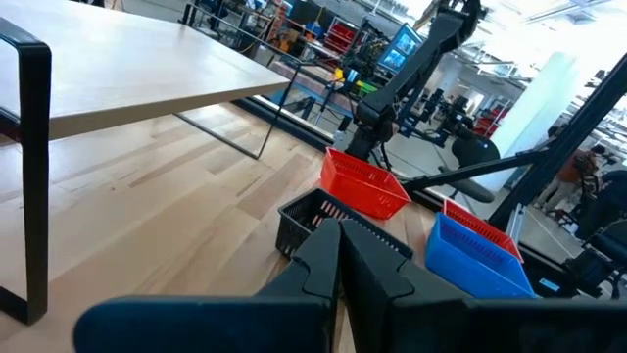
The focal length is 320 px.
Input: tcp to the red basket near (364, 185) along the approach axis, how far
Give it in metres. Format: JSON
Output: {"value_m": 0.412}
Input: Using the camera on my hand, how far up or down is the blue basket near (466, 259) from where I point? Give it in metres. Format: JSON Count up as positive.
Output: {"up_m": -0.216}
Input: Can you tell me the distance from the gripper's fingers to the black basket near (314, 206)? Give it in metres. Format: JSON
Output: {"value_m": 0.330}
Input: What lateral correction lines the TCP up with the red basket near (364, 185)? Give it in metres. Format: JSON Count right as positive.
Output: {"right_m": 0.072}
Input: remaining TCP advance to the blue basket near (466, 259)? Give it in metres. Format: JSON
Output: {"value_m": 0.304}
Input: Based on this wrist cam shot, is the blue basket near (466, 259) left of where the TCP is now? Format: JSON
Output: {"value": false}
